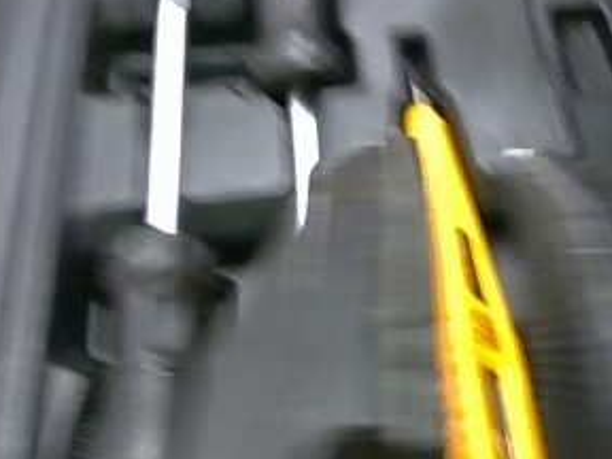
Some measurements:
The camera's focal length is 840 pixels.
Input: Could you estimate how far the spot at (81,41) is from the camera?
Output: 17.9 cm
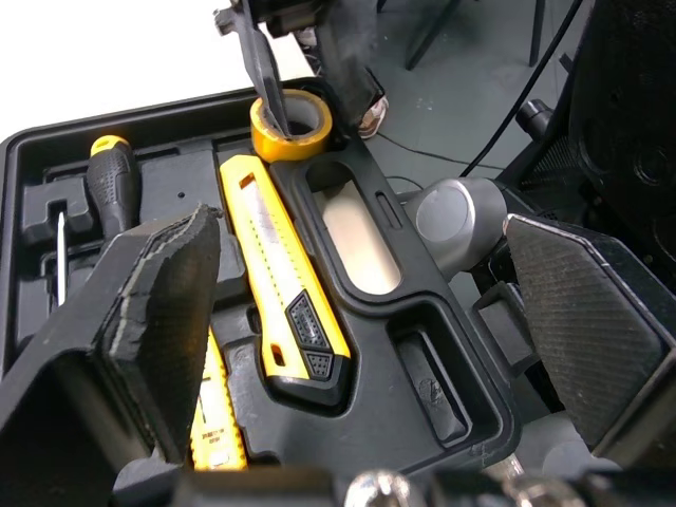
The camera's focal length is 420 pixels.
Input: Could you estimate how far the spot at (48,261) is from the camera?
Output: 20.2 cm
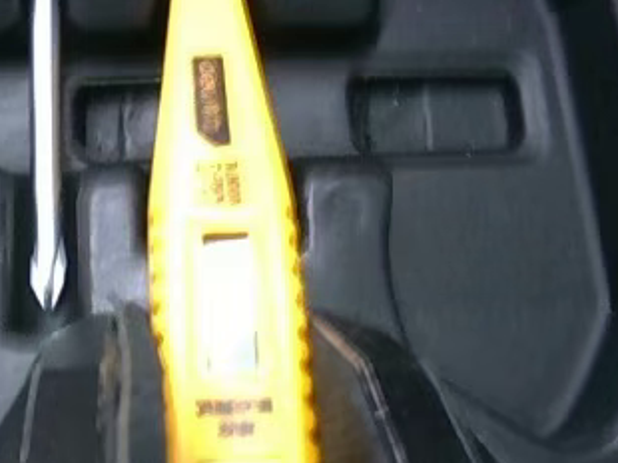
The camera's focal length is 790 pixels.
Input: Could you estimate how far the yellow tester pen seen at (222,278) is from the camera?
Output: 8.8 cm
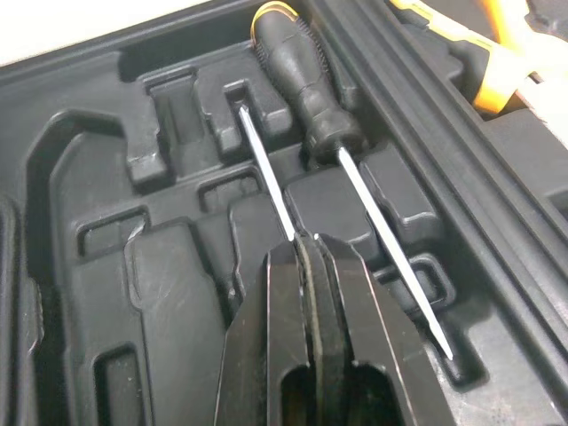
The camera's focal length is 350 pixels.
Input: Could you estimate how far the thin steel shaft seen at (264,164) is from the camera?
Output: 12.9 cm
